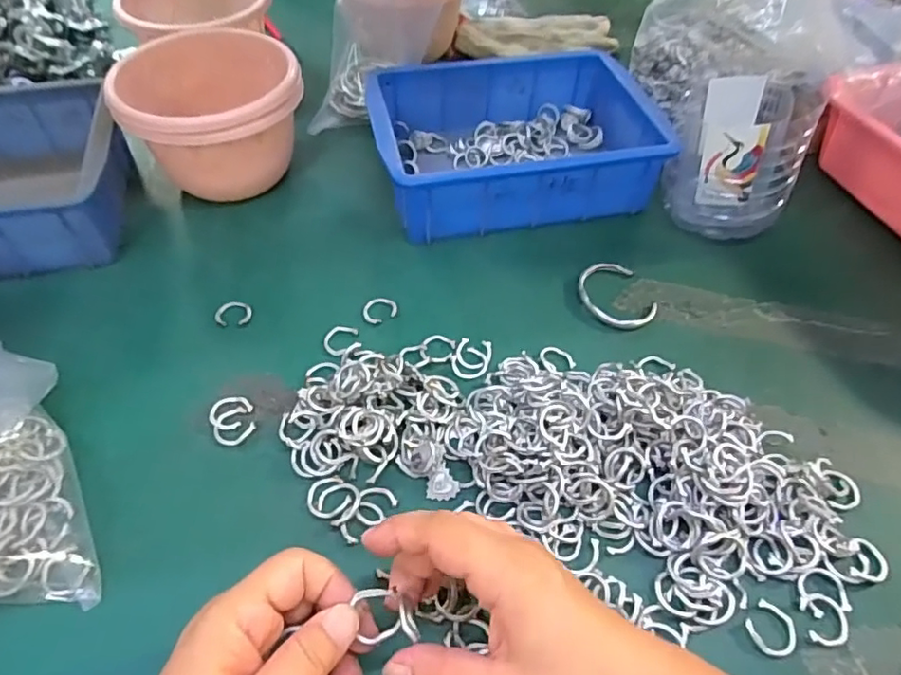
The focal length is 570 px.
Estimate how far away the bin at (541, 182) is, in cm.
53.0
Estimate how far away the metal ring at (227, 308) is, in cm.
43.5
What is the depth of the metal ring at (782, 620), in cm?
30.3
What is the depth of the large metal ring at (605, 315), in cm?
45.3
